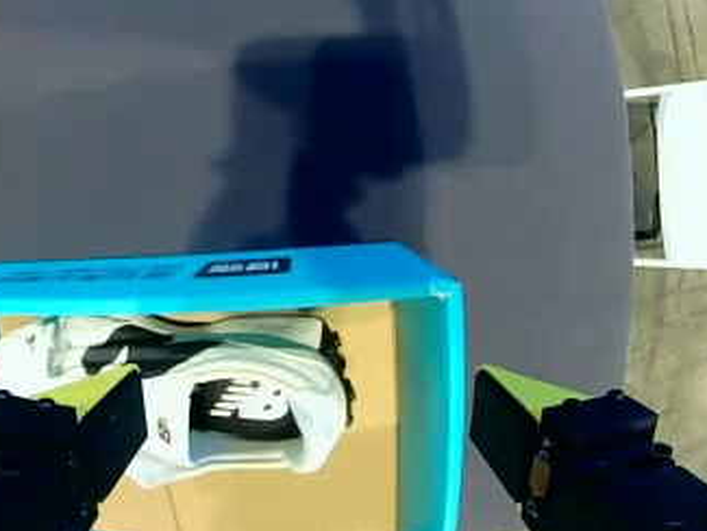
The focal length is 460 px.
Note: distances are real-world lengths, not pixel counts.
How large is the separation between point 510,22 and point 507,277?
21.6 centimetres

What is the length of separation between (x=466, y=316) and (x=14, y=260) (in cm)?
39.3

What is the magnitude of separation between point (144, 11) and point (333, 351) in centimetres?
31.1

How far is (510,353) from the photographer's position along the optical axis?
38.4 centimetres

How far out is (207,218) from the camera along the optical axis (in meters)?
0.336

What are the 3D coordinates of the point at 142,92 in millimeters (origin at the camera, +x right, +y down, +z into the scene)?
(-165, -132, 313)

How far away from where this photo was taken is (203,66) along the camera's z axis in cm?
31.6

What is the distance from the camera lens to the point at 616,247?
1.250ft

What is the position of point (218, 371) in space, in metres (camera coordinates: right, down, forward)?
(-0.081, 0.067, 0.270)

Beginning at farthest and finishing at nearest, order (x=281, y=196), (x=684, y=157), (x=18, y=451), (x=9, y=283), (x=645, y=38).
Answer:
(x=645, y=38) → (x=684, y=157) → (x=281, y=196) → (x=9, y=283) → (x=18, y=451)

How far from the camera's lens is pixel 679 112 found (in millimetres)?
776

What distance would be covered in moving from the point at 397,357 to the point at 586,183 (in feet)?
0.729

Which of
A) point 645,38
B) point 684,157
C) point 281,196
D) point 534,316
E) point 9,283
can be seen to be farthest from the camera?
point 645,38

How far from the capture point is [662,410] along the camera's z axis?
140.3 centimetres

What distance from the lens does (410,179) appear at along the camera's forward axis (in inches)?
13.70

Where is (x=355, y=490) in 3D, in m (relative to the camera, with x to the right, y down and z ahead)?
(0.006, 0.207, 0.387)

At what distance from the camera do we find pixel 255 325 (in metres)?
0.327

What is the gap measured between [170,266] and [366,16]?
9.45 inches

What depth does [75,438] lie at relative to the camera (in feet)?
0.228

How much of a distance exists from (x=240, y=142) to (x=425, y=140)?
142 millimetres

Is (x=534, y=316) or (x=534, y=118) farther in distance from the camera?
(x=534, y=316)

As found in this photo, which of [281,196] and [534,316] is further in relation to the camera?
[534,316]
